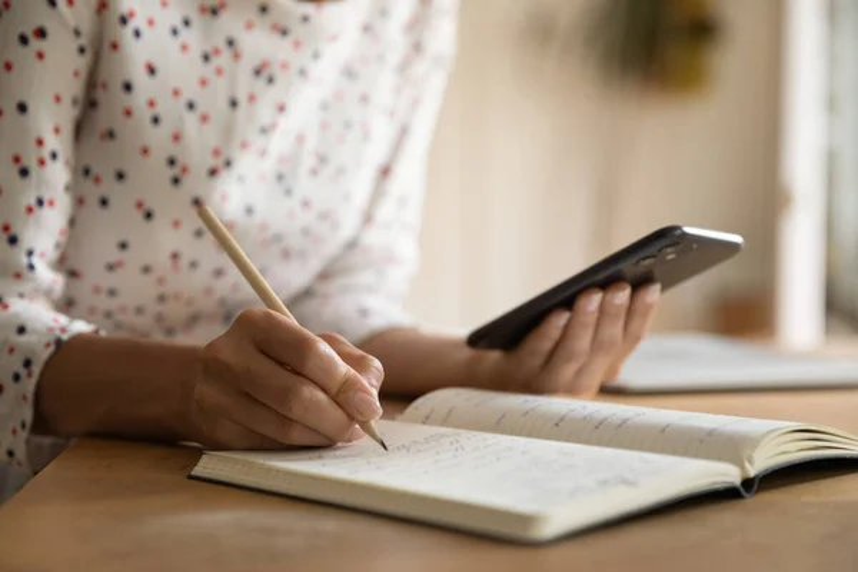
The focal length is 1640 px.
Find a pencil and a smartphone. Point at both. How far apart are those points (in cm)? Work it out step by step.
Pencil: at (259, 283), depth ≈ 68.6 cm
Smartphone: at (619, 266), depth ≈ 74.4 cm
Gap across the image ≈ 15.8 cm
Depth gap = 74.4 − 68.6 = 5.8 cm
Distance = √(gap across the image² + depth gap²) = √(15.8² + 5.8²) = 16.8 cm
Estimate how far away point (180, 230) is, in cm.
91.4
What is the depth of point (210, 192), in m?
0.905
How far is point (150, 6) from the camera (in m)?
0.853
